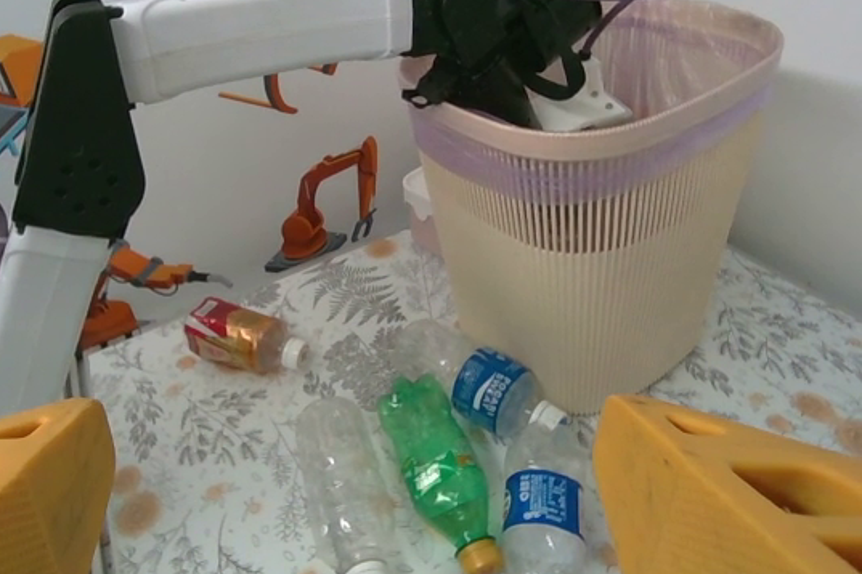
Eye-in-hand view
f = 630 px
Does the end effector need a leftward or rightward shift to align with the bin at (x=581, y=239)?

right

how much further does the gripper need to advance to be level with the bin at (x=581, y=239)

31.7cm

The gripper needs to line up with the green bottle at (x=447, y=481); what side-to-side move does that take?

7.3cm to the right

To get the green bottle at (x=447, y=481) straight ahead of the gripper, up or down in its camera view?

down

How far does the hand need to go straight ahead to be even with the green bottle at (x=447, y=481)?

26.3cm

